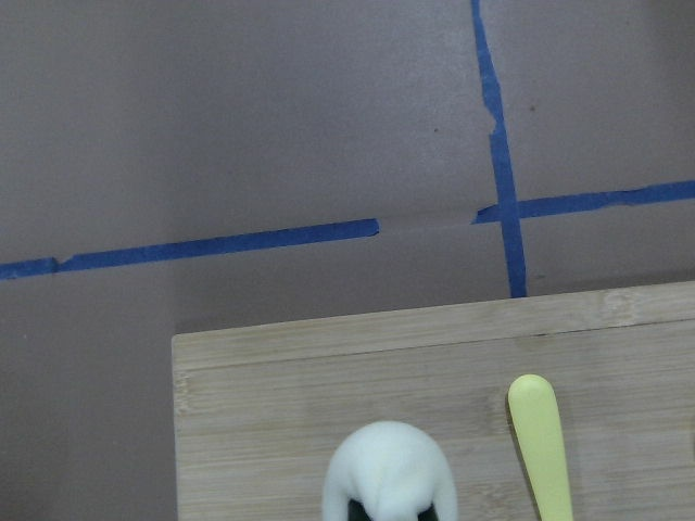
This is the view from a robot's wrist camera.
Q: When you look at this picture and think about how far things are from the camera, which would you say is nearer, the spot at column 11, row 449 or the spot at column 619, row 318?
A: the spot at column 619, row 318
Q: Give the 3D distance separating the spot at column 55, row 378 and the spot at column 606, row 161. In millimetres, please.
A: 336 mm
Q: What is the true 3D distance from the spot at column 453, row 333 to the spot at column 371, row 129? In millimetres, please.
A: 126 mm
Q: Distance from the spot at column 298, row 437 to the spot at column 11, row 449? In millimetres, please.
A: 173 mm
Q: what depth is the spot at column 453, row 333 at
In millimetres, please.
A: 257 mm
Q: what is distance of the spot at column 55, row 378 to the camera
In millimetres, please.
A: 292 mm
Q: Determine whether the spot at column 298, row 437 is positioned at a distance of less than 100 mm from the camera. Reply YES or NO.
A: NO
